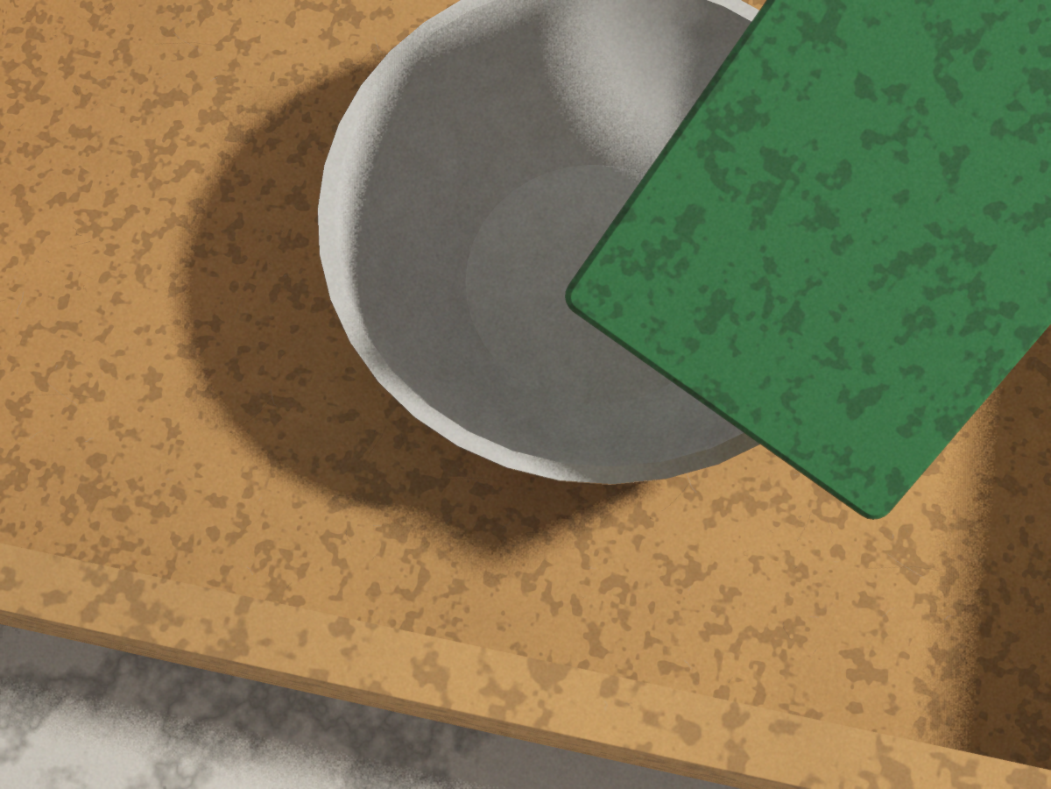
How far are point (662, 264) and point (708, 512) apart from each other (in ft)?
0.27

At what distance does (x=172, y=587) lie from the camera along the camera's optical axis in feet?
0.49

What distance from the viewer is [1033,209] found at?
14.9cm

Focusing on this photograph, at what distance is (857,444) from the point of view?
0.526 ft

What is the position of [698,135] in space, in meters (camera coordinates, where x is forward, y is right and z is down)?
(0.154, 0.023, -0.035)

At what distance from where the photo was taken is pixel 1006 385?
233 mm

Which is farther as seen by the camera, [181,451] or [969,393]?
[181,451]

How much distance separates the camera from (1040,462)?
0.23 metres

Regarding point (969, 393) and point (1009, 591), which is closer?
point (969, 393)

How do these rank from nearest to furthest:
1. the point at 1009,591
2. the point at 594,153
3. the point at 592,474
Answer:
the point at 592,474
the point at 1009,591
the point at 594,153

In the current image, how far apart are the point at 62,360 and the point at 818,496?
157 millimetres

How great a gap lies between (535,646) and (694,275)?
0.297 feet

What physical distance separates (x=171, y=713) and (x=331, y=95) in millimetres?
135

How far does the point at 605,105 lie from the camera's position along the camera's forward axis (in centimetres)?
24.1

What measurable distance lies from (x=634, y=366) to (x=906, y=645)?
0.07m

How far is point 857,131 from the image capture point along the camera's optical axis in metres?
0.15

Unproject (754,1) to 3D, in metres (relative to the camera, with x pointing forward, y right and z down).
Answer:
(0.263, 0.053, -0.090)

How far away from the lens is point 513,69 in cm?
23.4

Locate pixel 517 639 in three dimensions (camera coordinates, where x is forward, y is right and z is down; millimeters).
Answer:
(219, -2, 47)

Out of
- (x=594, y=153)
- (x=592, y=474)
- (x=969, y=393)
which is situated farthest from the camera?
(x=594, y=153)

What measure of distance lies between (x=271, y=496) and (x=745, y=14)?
0.431ft

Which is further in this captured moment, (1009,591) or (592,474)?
(1009,591)

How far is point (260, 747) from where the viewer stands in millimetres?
216
